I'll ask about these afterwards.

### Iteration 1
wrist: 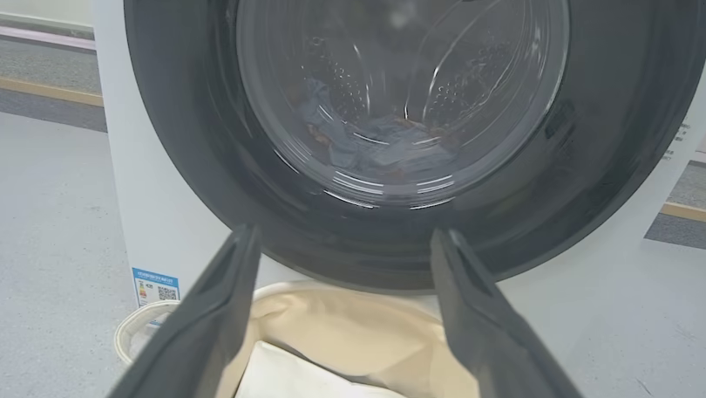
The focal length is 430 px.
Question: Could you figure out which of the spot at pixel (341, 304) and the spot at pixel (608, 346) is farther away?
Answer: The spot at pixel (608, 346).


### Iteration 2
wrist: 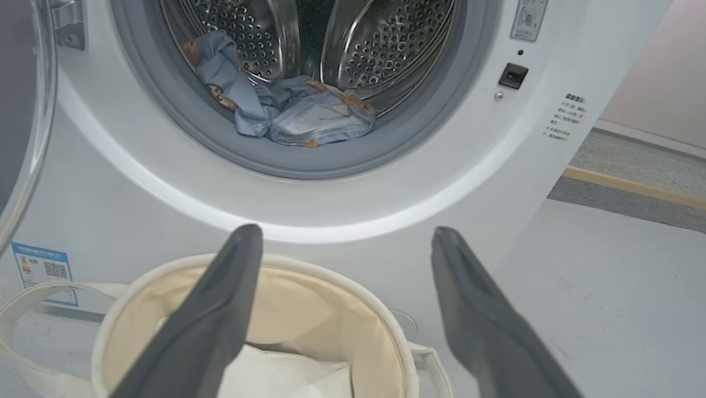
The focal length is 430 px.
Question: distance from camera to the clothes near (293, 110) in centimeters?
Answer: 50.7 centimetres.


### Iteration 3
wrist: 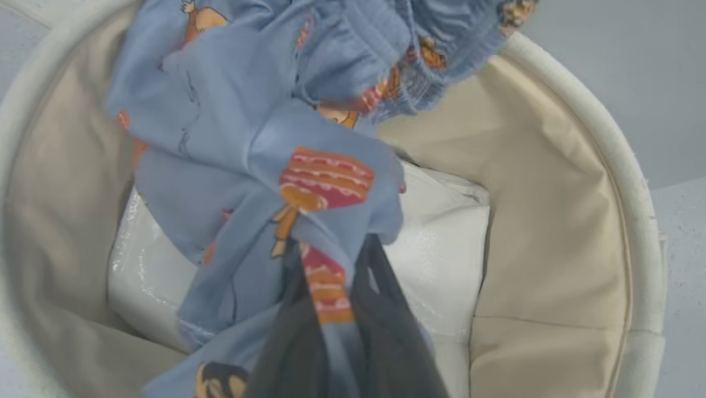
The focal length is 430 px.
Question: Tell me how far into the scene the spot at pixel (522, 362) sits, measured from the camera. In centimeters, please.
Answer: 23.1 centimetres.


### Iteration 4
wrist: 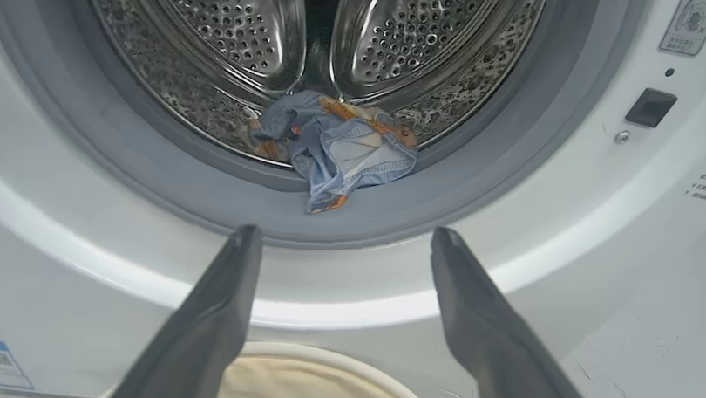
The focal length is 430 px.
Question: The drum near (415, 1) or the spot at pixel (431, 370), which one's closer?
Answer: The spot at pixel (431, 370).

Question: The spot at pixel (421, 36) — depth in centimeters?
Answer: 60.0 centimetres.

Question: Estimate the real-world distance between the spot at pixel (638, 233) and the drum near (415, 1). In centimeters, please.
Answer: 41.0 centimetres.


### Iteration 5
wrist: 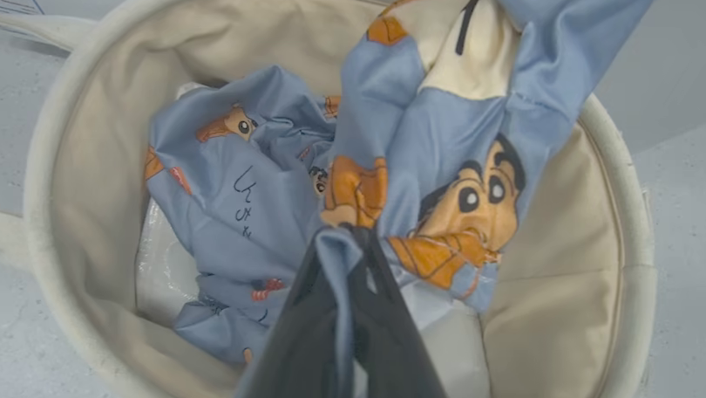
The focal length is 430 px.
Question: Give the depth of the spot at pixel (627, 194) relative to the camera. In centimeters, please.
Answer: 21.6 centimetres.

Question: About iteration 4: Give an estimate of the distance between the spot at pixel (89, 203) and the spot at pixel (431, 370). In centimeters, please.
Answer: 34.1 centimetres.

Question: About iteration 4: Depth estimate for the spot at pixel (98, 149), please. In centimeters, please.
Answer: 27.1 centimetres.

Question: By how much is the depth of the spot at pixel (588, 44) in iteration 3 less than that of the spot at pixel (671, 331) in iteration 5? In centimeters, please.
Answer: 27.2 centimetres.

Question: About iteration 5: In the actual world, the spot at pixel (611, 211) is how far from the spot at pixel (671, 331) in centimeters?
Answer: 38.3 centimetres.

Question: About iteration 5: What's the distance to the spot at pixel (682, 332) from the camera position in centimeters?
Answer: 49.2 centimetres.

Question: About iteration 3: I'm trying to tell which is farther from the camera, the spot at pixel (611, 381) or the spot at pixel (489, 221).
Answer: The spot at pixel (489, 221).

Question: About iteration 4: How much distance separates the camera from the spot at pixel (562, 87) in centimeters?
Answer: 23.8 centimetres.

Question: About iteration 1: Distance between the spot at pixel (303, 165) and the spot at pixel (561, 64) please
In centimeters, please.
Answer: 27.9 centimetres.

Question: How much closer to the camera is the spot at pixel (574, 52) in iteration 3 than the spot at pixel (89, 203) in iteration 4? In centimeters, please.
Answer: 7.9 centimetres.

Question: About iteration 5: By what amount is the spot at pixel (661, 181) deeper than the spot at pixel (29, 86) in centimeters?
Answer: 14.2 centimetres.

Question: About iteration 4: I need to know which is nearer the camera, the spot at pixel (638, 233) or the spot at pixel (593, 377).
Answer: The spot at pixel (638, 233).

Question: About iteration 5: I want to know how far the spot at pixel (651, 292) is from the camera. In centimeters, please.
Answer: 20.7 centimetres.

